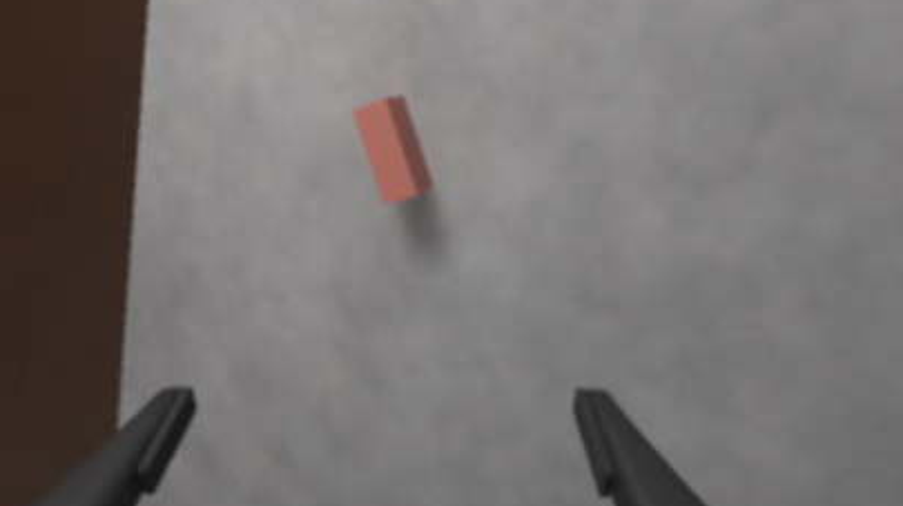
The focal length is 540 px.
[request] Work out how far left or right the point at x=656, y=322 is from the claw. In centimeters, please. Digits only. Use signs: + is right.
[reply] +14.3
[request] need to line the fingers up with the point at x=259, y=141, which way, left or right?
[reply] left
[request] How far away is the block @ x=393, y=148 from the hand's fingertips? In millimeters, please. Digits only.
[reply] 227
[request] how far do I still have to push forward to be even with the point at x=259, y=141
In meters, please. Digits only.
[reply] 0.298
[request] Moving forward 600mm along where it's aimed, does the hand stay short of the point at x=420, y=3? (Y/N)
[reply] N.
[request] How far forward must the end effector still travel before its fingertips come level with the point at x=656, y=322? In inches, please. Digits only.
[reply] 6.6
